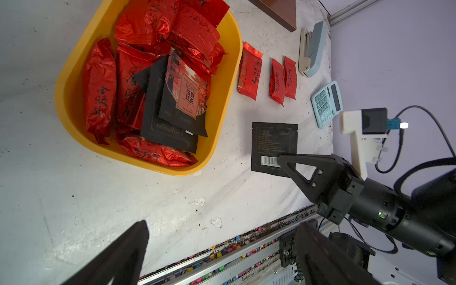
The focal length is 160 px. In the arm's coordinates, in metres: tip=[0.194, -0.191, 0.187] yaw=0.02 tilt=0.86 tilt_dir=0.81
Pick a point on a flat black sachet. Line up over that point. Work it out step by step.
Flat black sachet: at (274, 140)
Where the gripper would land: (149, 189)
Offset right in the image ≈ 0.183 m
Offset up in the image ≈ 0.068 m
Image right, in the arm's axes = (cos(yaw), sin(yaw)) = (cos(0.02), sin(0.02)) = (1.000, 0.020)
Image up, in the arm's axes = (-sin(yaw), cos(yaw)) = (-0.020, 1.000)
Move = offset right × image right + offset up × image up = 0.183 × (1.000, 0.020) + 0.068 × (-0.020, 1.000) = (0.182, 0.072) m
Goal = tip + move = (0.194, -0.191) + (0.182, 0.072) = (0.376, -0.119) m
Length of the move = √(0.182² + 0.072²) = 0.196 m
Lined up to begin with (within 0.02 m)? 0.196 ≥ 0.02, so no
